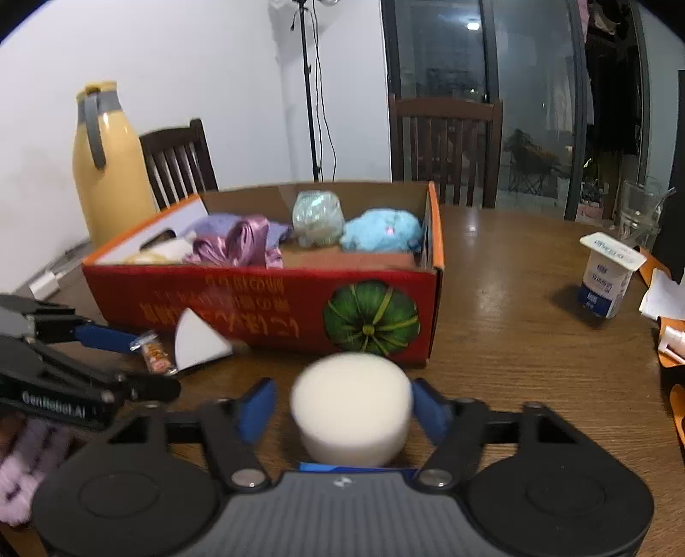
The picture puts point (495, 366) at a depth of 19.9 cm.
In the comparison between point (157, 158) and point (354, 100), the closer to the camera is point (157, 158).
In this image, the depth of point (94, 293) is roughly 24.8 cm.
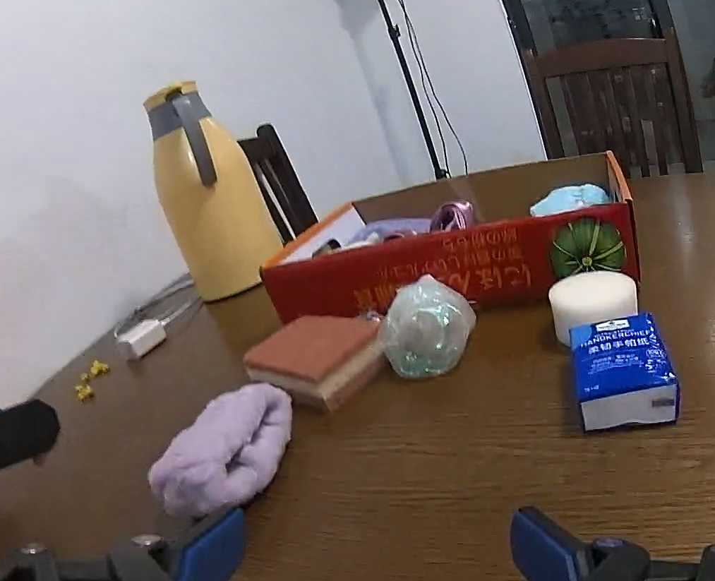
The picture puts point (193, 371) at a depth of 51.6 cm.
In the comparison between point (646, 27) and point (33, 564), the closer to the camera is point (33, 564).
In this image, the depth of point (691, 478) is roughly 18.9 cm.
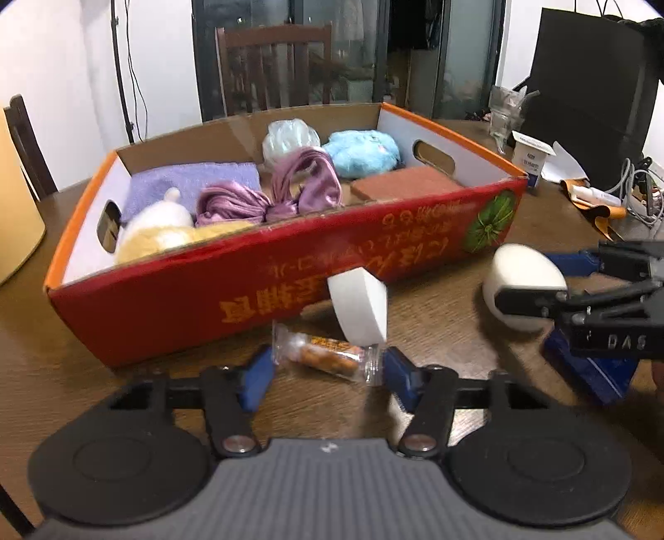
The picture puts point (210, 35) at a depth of 121.4 cm.
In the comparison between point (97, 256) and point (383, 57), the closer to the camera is point (97, 256).
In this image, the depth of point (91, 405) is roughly 13.4 cm.
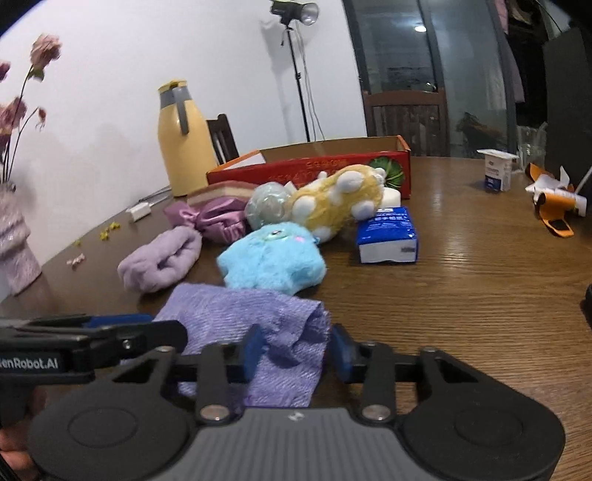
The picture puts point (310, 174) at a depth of 37.6 cm.
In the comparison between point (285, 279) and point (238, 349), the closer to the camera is point (238, 349).
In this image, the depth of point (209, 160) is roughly 65.2 cm.
